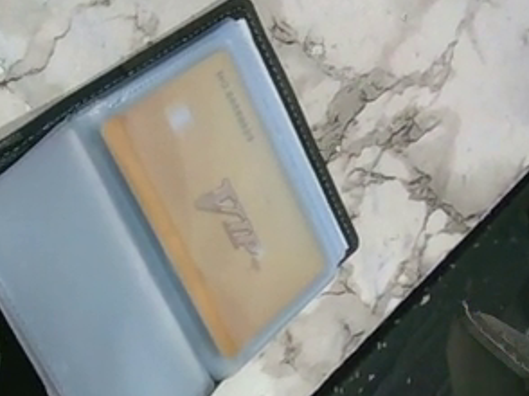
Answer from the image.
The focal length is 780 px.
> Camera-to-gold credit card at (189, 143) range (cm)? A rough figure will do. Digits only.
24
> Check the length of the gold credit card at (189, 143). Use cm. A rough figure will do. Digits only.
9
